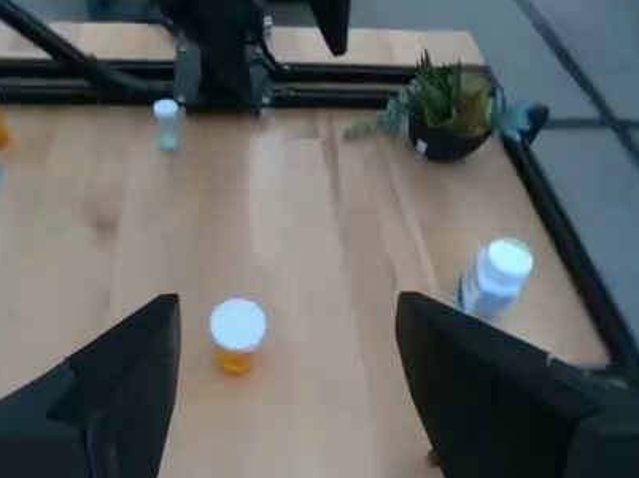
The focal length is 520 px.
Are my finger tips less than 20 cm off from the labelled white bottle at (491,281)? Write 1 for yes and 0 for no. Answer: 0
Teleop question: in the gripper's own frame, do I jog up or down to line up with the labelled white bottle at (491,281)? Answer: Shift down.
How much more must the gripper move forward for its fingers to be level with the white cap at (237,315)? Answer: The white cap at (237,315): 27.4 cm.
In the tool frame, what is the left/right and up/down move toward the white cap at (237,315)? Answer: Move the gripper 2.0 cm left and 15.7 cm down.
